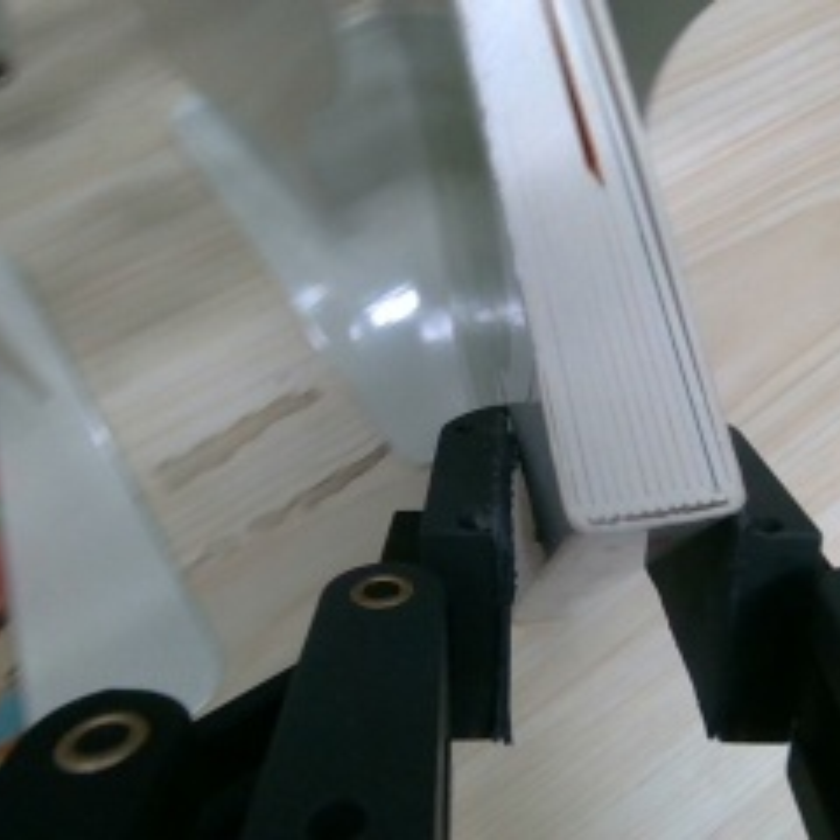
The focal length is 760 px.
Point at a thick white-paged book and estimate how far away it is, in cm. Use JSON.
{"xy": [635, 418], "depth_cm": 8.2}
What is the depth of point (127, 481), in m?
0.190
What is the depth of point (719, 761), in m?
0.181
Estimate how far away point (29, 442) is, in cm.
19.0
